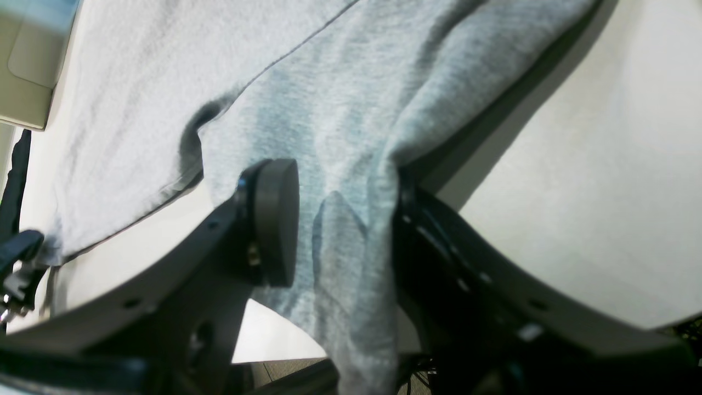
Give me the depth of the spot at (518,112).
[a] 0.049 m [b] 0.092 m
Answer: b
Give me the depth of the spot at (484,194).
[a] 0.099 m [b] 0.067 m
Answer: a
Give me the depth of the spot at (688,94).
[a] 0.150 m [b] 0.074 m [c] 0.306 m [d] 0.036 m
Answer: b
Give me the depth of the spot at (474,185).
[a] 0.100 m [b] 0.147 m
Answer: a
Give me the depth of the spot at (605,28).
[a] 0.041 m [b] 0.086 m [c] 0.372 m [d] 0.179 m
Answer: b
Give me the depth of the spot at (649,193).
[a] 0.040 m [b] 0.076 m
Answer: b
